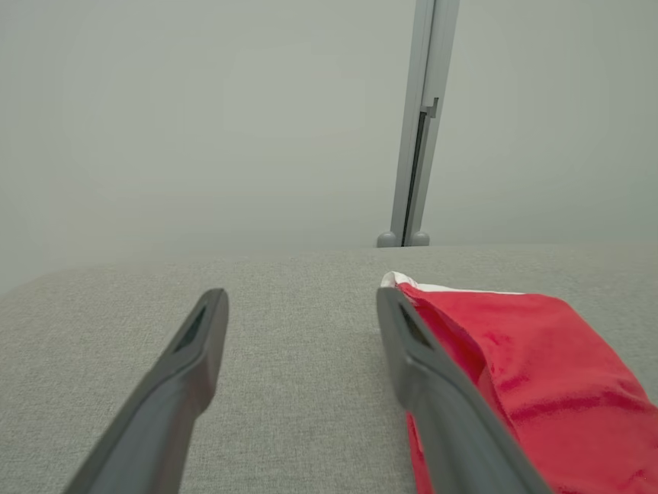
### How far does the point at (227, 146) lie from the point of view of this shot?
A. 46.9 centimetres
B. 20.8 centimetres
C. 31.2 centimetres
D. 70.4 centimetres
D

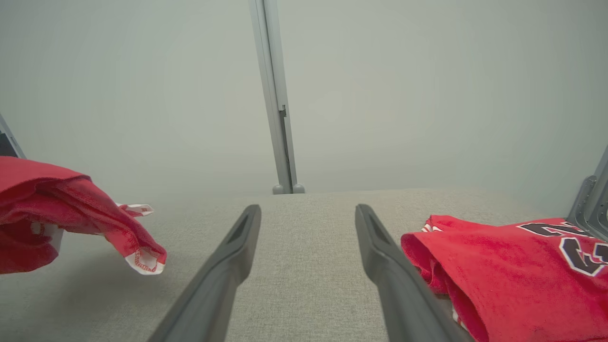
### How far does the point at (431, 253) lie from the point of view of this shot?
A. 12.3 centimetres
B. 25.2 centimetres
B

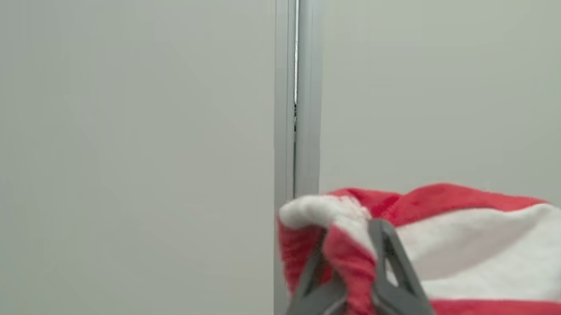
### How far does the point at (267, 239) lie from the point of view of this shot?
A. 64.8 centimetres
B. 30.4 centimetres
A

